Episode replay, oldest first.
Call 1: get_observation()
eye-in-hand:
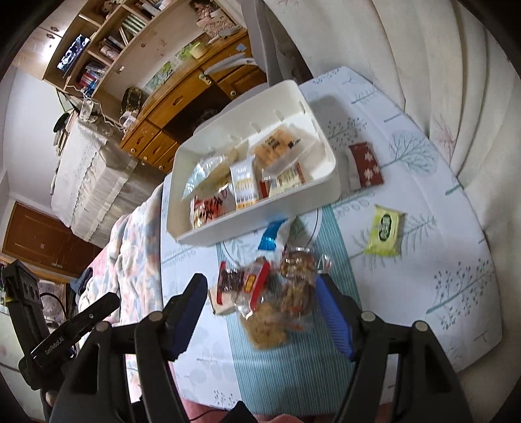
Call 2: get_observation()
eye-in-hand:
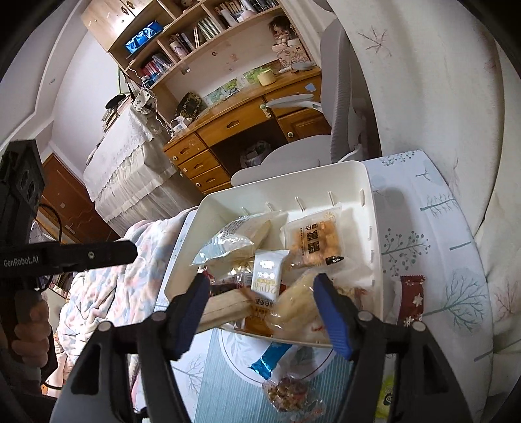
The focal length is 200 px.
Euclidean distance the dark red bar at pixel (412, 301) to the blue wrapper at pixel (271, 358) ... 18.6 centimeters
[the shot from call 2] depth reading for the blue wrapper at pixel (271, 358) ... 20.1 centimeters
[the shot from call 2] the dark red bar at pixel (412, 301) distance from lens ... 17.7 centimeters
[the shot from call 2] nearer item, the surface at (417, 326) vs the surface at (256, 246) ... The surface at (417, 326)
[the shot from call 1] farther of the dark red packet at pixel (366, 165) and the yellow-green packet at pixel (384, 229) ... The dark red packet
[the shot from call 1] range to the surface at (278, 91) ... 32.5 centimeters
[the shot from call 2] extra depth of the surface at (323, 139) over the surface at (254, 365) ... 59.2 centimeters
